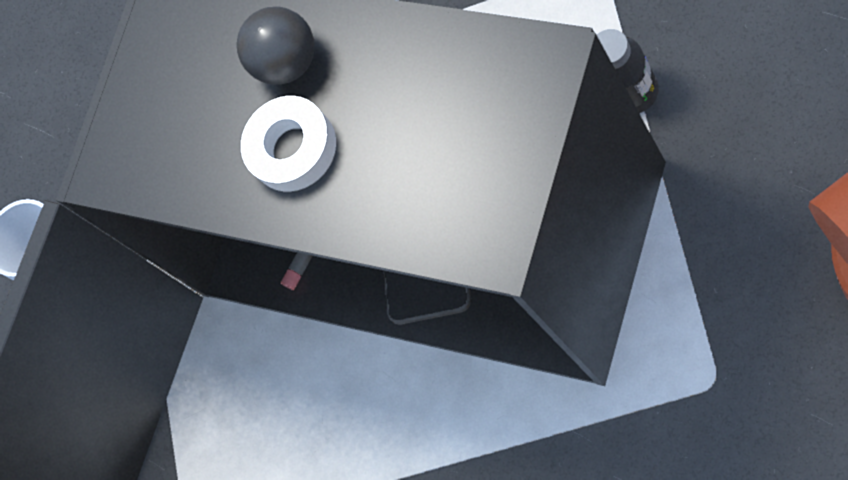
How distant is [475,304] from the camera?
1.425 meters

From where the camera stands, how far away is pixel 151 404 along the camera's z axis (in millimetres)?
1474

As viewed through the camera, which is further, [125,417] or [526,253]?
[125,417]

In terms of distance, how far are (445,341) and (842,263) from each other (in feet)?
1.087

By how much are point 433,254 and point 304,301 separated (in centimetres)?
32.4

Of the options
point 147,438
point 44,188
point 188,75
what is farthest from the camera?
point 44,188

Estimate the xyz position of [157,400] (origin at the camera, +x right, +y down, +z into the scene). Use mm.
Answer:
(-232, 140, 1482)

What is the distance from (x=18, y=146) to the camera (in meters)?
1.642

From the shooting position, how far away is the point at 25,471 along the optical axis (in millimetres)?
1326

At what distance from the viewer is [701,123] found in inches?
55.94

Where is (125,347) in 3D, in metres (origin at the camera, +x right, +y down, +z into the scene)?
(-0.249, 0.090, 1.418)

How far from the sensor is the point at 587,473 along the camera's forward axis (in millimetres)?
1357

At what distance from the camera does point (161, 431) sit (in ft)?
4.899

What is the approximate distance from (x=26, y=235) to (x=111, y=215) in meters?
0.203

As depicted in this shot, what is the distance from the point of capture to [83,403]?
1.379 m

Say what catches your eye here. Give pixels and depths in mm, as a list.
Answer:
- ball (275, 45): 1211 mm

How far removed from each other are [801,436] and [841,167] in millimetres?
222
